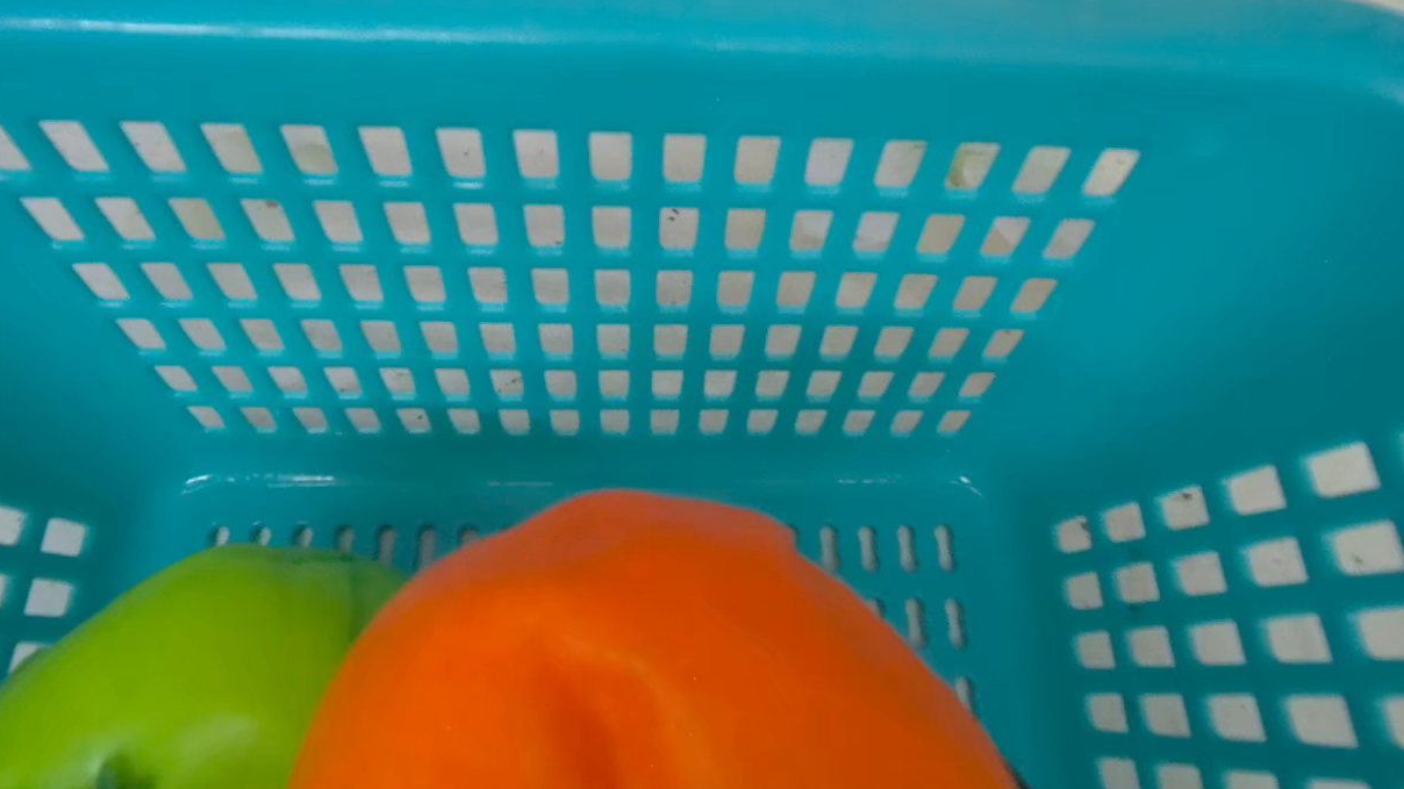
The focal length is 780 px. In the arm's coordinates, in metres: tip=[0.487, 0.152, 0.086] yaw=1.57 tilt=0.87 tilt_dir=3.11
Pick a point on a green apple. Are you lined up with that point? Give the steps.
Green apple: pixel (110, 766)
Going straight down, the gripper lands at: (663, 781)
Offset right in the picture ~ -0.067 m
Offset up in the picture ~ 0.002 m
Picture right, in the arm's axes = (cos(yaw), sin(yaw)) = (cos(1.57), sin(1.57)) = (0.001, 1.000)
Picture up, in the arm's axes = (-sin(yaw), cos(yaw)) = (-1.000, 0.001)
Move = offset right * picture right + offset up * picture up = -0.067 * (0.001, 1.000) + 0.002 * (-1.000, 0.001) = (-0.002, -0.067) m
Goal = tip + move = (0.487, 0.152) + (-0.002, -0.067) = (0.485, 0.085) m
Distance to move = sqrt((-0.002)**2 + (-0.067)**2) = 0.067 m
Lined up (within 0.02 m)? 0.067 >= 0.02, so no
